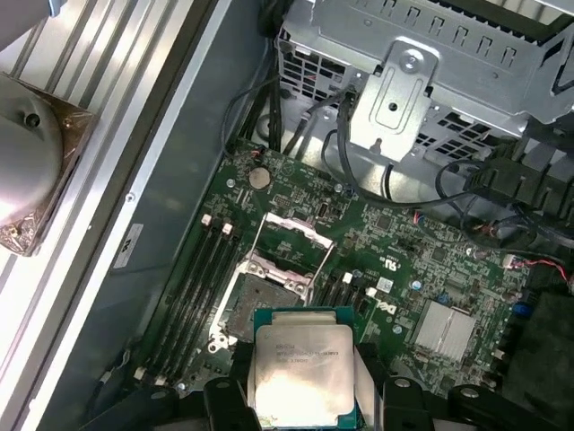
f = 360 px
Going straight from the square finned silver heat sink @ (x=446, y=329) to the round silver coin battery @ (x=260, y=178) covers 215 millimetres.
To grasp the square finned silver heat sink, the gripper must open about 46 millimetres.
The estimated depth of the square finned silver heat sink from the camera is 315 millimetres.
